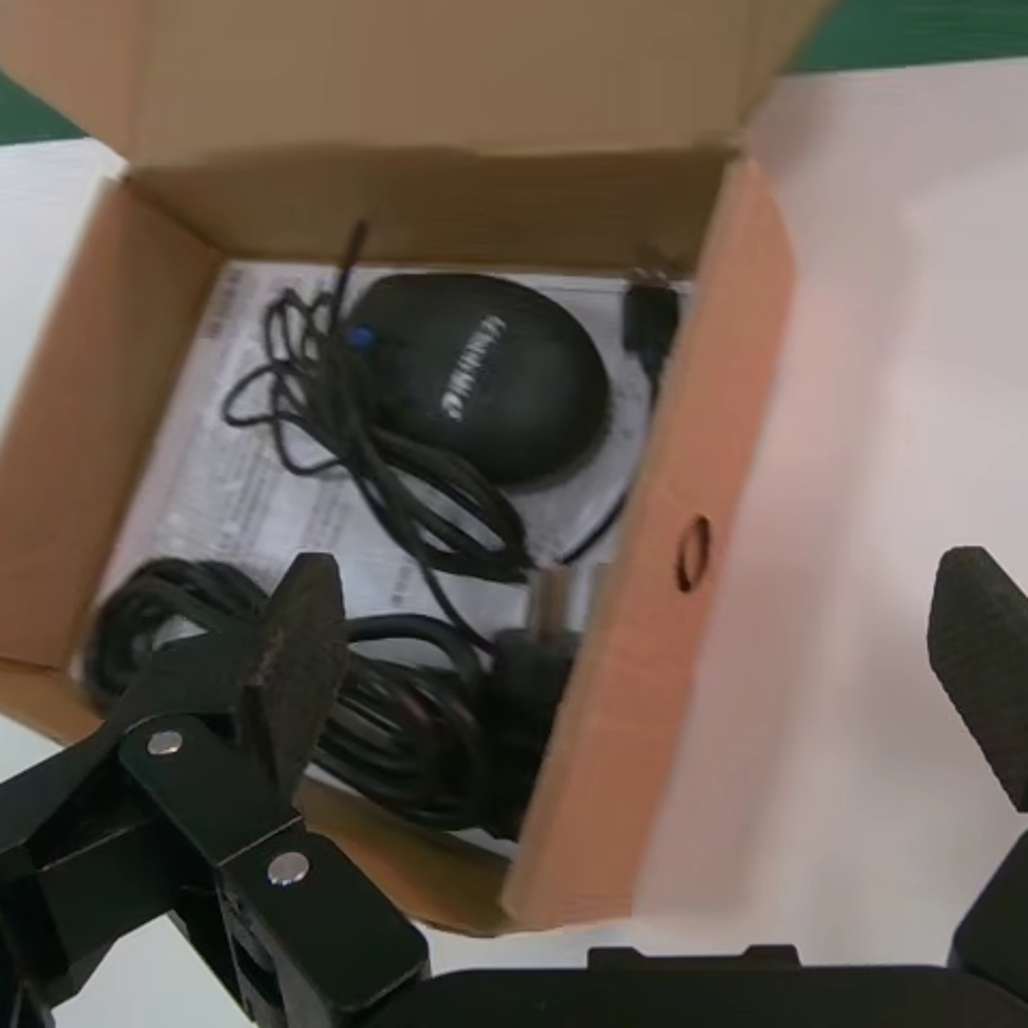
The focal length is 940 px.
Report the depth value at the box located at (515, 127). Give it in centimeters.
22.6 cm
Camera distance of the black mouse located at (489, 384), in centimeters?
23.4 cm
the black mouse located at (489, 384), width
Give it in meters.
0.047 m
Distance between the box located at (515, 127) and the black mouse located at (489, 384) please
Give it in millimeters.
62 mm
